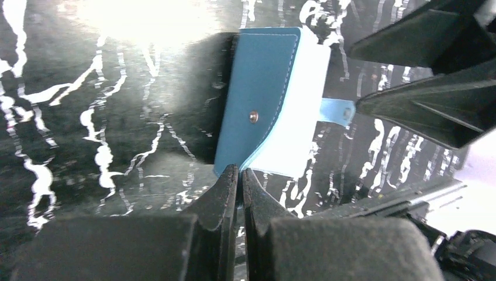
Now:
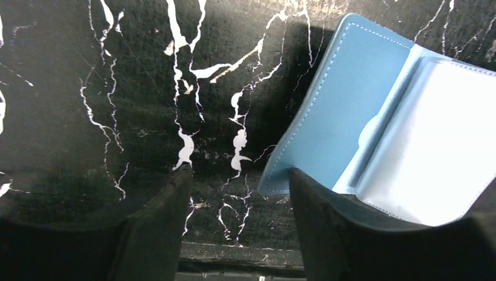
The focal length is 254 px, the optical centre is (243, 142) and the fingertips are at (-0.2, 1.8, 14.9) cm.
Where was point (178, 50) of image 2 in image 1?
[1, 76]
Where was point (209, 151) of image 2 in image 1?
[72, 176]
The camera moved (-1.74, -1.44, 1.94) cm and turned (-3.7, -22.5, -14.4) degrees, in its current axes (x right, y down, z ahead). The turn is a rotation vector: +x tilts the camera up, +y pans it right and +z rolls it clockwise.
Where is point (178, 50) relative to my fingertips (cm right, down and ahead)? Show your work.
Match in image 1: (1, 76)
Lens distortion: small, but the point shifts too little to triangulate reliably
Depth: about 13.4 cm
Right of the camera = (x - centre x) * depth / focal length = (178 - 243) * 13.4 / 254 = -3.4 cm
Down from the camera = (y - centre y) * depth / focal length = (50 - 142) * 13.4 / 254 = -4.9 cm
From the fingertips = (right, down, depth) - fingertips = (-3.4, -4.9, 13.4) - (-0.2, 1.8, 14.9) = (-3.2, -6.7, -1.5) cm
Between the fingers? no
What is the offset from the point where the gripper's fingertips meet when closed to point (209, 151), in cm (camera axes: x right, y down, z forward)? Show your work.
Match in image 1: (72, 176)
Lens distortion: small
Corrected for the turn = (72, 176) rotated by (3.7, 22.5, 14.4) degrees = (190, 130)
Disparity in y = 130 - 151 = -21 px
Pixels from centre = 130 - 142 = -12 px
Depth = (focal length * move down - pixels from centre * move ahead) / disparity = (254 * (-1.44) - (-12) * 1.94) / (-21) = (-365.76 - (-23.28)) / (-21) = -342.48 / (-21) = 16.3 cm
Right of the camera = (x - centre x) * depth / focal length = (209 - 243) * 16.3 / 254 = -2.2 cm
Down from the camera = (y - centre y) * depth / focal length = (151 - 142) * 16.3 / 254 = 0.6 cm
From the fingertips = (right, down, depth) - fingertips = (-2.2, 0.6, 16.3) - (-0.2, 1.8, 14.9) = (-2.0, -1.2, 1.4) cm
Between the fingers? no
